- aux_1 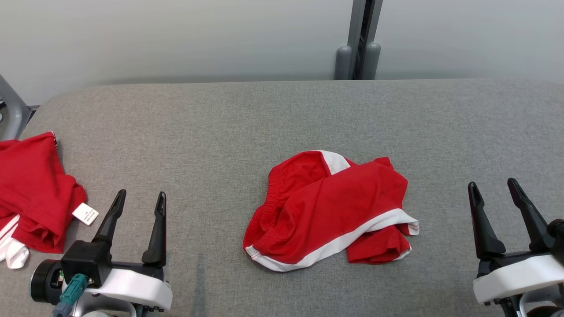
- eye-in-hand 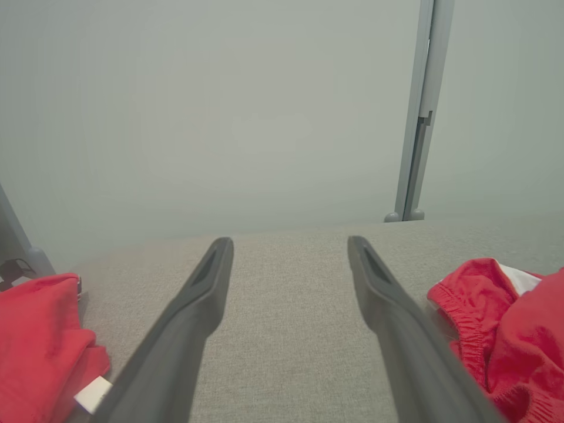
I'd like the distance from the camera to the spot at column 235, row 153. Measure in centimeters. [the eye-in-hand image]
68.5

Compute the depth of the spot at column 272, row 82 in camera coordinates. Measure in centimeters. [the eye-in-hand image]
62.9

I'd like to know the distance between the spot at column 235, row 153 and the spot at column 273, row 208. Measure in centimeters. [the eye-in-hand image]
16.6

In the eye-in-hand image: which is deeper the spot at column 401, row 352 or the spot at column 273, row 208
spot at column 273, row 208

